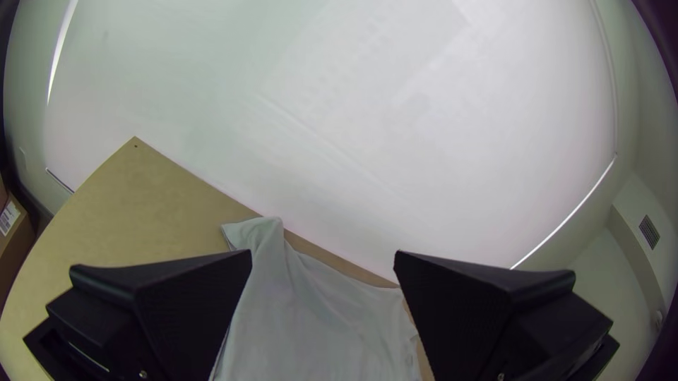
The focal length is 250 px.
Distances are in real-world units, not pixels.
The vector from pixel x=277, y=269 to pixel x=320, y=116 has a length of 0.319 meters.
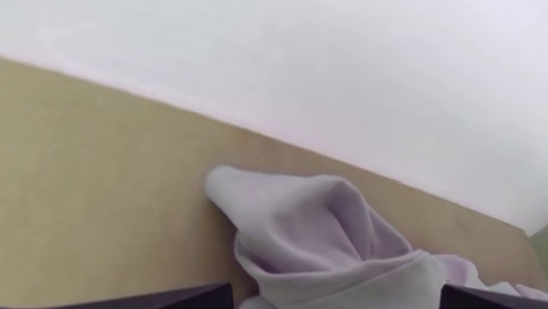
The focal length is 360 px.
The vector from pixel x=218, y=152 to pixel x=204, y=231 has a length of 0.071 meters.
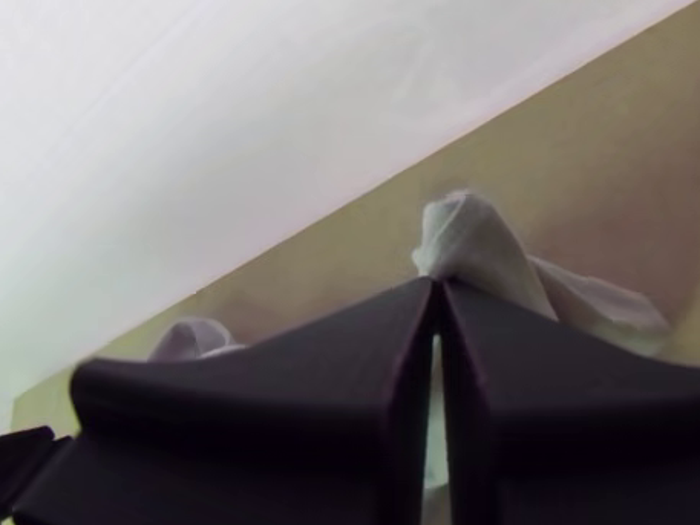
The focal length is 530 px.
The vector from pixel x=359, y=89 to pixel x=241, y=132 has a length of 0.108 meters.
